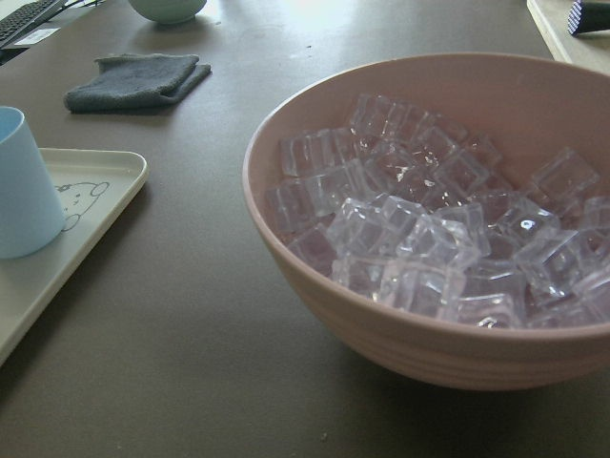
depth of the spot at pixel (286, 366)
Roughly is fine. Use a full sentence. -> The spot at pixel (286, 366) lies at roughly 23 cm from the camera.
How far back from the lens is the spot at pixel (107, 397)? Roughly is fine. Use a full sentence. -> The range from the camera to the spot at pixel (107, 397) is 23 cm.
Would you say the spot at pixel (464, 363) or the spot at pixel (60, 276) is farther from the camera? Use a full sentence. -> Ranking the spot at pixel (464, 363) and the spot at pixel (60, 276) by depth, the farther comes out as the spot at pixel (60, 276).
